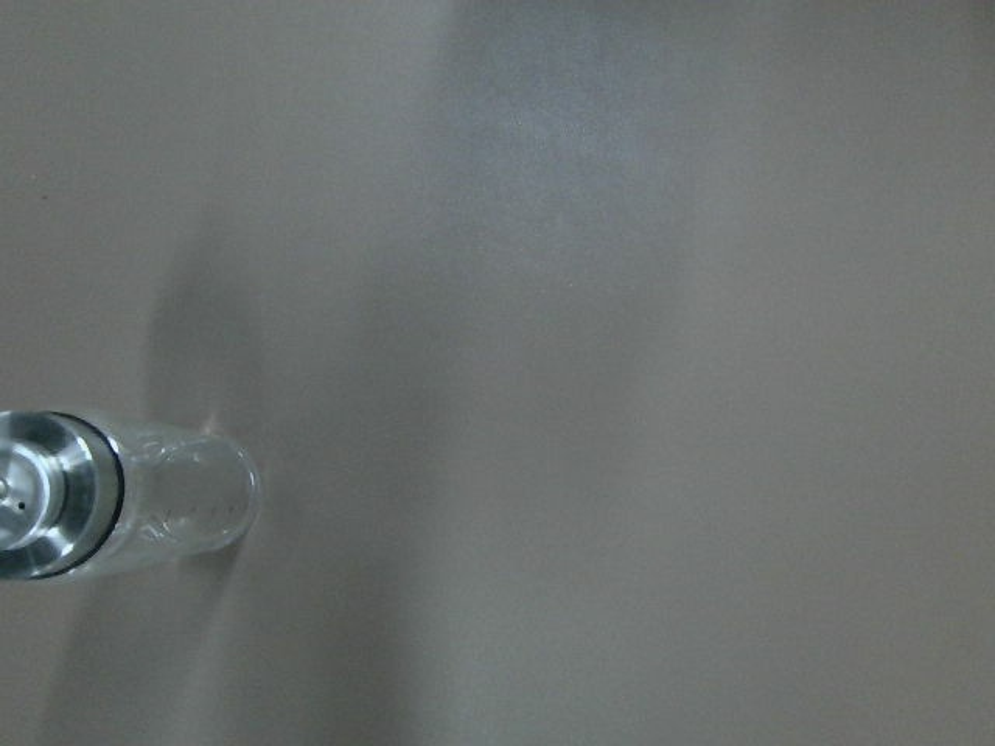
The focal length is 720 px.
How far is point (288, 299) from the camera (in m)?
0.394
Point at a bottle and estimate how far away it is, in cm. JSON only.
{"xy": [104, 493], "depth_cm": 22.5}
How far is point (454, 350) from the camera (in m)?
0.396
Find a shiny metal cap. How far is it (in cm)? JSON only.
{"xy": [59, 467], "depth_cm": 21.6}
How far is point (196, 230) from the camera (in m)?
0.395
